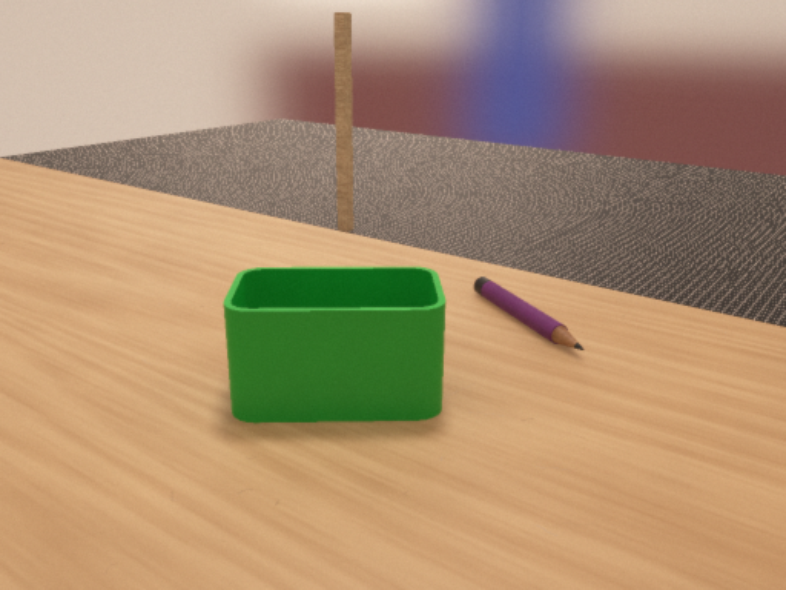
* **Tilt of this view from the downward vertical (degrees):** 70°
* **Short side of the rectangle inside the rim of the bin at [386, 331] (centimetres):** 4 cm
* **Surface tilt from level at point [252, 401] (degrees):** 90°
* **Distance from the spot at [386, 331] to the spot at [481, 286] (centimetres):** 14 cm
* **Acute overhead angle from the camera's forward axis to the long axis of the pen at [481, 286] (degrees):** 23°
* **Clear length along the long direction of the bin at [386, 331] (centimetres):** 7 cm
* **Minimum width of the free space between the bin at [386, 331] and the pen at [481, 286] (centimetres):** 6 cm
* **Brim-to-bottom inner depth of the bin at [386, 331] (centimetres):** 4 cm
